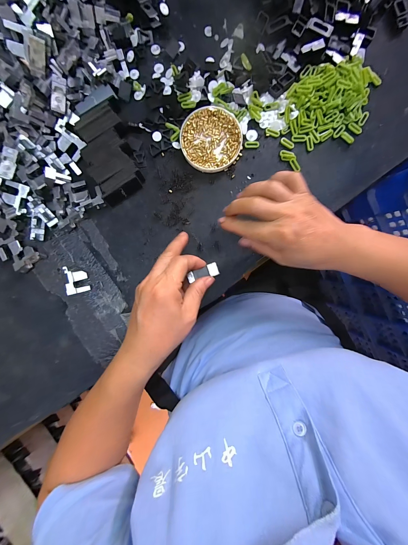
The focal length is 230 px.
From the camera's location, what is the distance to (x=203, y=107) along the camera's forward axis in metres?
0.28

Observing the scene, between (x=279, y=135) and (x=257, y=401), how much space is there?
0.31 meters

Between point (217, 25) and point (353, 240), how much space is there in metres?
0.32

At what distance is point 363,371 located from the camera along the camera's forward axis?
8.41 inches

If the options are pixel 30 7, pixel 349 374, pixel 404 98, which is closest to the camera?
pixel 349 374

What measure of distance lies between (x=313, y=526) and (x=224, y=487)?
0.206 ft

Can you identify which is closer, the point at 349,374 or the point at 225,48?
the point at 349,374

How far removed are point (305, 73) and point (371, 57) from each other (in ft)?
0.30

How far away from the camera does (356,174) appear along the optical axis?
301mm

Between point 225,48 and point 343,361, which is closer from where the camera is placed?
point 343,361

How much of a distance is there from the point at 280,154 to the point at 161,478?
0.36 metres

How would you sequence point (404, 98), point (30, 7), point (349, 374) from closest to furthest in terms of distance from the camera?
1. point (349, 374)
2. point (30, 7)
3. point (404, 98)

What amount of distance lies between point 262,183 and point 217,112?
0.13 metres

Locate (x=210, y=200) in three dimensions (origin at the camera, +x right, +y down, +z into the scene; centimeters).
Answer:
(0.8, -9.4, 29.9)

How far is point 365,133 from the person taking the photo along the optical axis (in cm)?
29.7

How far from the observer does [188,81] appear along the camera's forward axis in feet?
0.94

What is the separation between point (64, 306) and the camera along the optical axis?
0.30 m

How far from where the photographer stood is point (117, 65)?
28.6cm

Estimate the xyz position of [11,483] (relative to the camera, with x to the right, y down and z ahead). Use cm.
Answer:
(-46.4, 50.7, 55.1)

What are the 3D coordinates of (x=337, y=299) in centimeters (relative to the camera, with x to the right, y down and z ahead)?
(38.1, 7.6, 65.1)

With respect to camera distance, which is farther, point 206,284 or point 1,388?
point 1,388

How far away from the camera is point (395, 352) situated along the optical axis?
50.6cm

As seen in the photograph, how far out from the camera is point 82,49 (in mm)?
270
